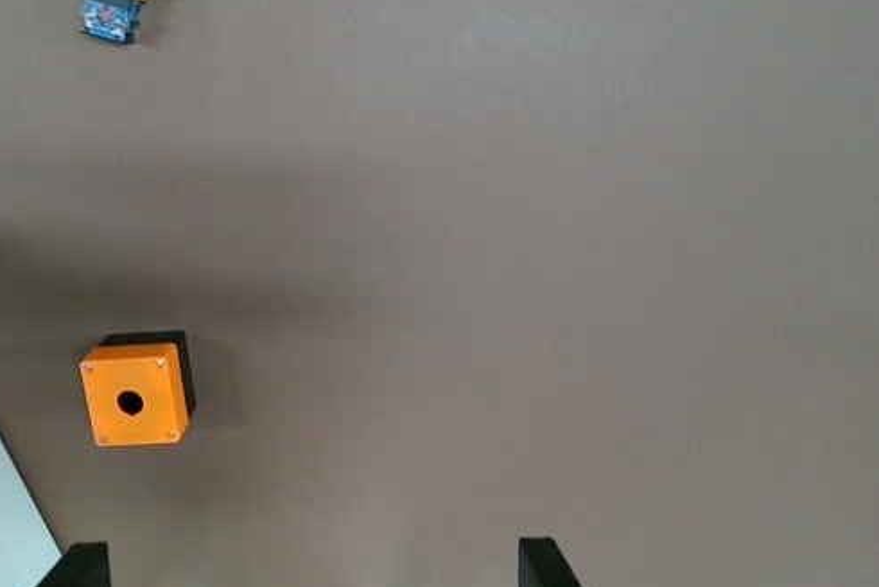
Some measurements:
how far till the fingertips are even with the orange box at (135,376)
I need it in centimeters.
40.2 centimeters forward.
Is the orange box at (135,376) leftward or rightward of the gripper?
Hmm, left.
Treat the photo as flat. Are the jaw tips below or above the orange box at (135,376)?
In the photo, the jaw tips are below the orange box at (135,376).
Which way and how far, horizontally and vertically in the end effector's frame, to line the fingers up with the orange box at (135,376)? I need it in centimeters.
It's 17.0 centimeters left and 5.0 centimeters down.
